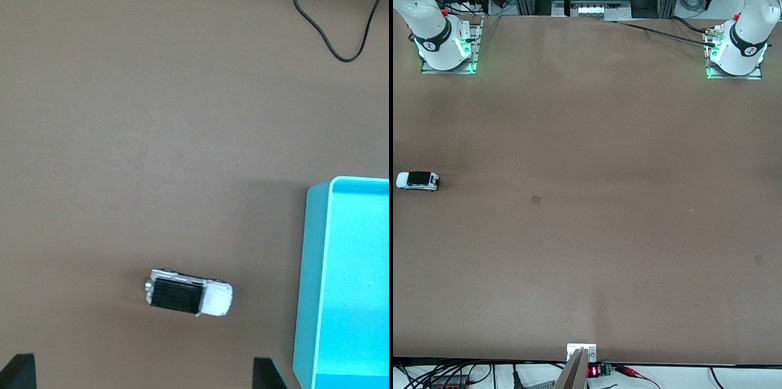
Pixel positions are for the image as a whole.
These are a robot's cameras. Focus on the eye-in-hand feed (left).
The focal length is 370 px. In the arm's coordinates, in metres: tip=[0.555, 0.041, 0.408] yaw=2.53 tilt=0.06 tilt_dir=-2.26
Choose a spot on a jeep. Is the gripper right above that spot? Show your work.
Jeep: at (189, 294)
Going straight down, the gripper lands at: (161, 253)
Gap right in the image ≈ 0.038 m
Gap up in the image ≈ -0.051 m
Image right, in the arm's axes = (cos(yaw), sin(yaw)) = (cos(2.53), sin(2.53)) = (-0.819, 0.574)
Image up, in the arm's axes = (-sin(yaw), cos(yaw)) = (-0.574, -0.819)
Move = gap right * image right + gap up * image up = 0.038 * (-0.819, 0.574) + (-0.051) * (-0.574, -0.819) = (-0.002, 0.064) m
Goal = tip + move = (0.555, 0.041) + (-0.002, 0.064) = (0.553, 0.105) m
Distance to move = sqrt((-0.002)^2 + 0.064^2) = 0.064 m
Lined up (within 0.02 m)? 0.064 >= 0.02, so no
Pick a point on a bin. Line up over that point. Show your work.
Bin: at (318, 286)
Going straight down, the gripper lands at: (161, 253)
Gap right in the image ≈ 0.210 m
Gap up in the image ≈ -0.037 m
Image right, in the arm's axes = (cos(yaw), sin(yaw)) = (cos(2.53), sin(2.53)) = (-0.819, 0.574)
Image up, in the arm's axes = (-sin(yaw), cos(yaw)) = (-0.574, -0.819)
Move = gap right * image right + gap up * image up = 0.210 * (-0.819, 0.574) + (-0.037) * (-0.574, -0.819) = (-0.151, 0.151) m
Goal = tip + move = (0.555, 0.041) + (-0.151, 0.151) = (0.404, 0.192) m
Distance to move = sqrt((-0.151)^2 + 0.151^2) = 0.214 m
Already lined up (within 0.02 m)? 0.214 >= 0.02, so no
